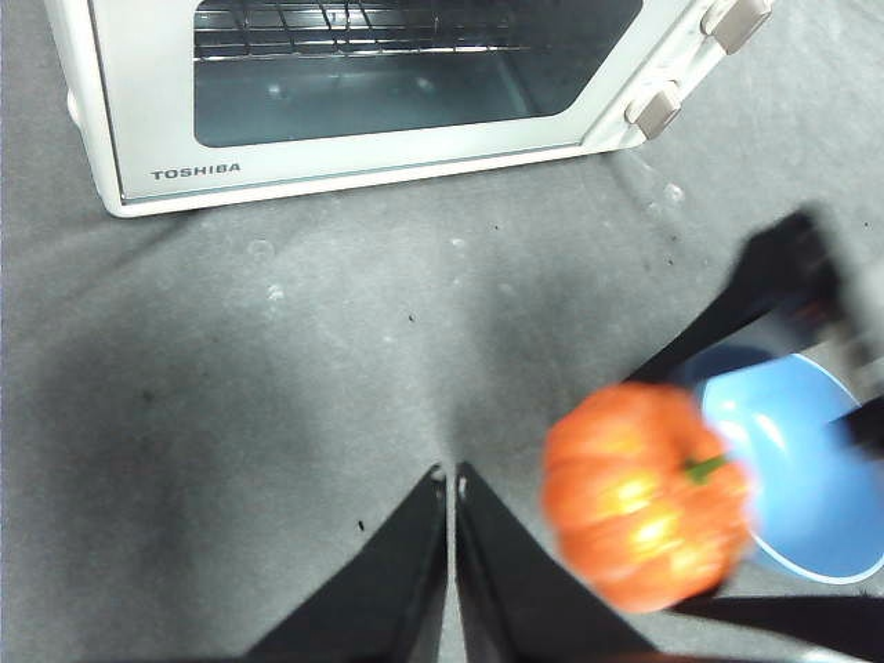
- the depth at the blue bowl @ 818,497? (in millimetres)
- 394 mm.
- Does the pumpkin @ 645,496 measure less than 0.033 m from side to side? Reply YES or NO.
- NO.
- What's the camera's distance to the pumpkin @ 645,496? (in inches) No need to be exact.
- 8 in.
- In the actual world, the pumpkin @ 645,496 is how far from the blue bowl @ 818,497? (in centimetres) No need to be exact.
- 26 cm.
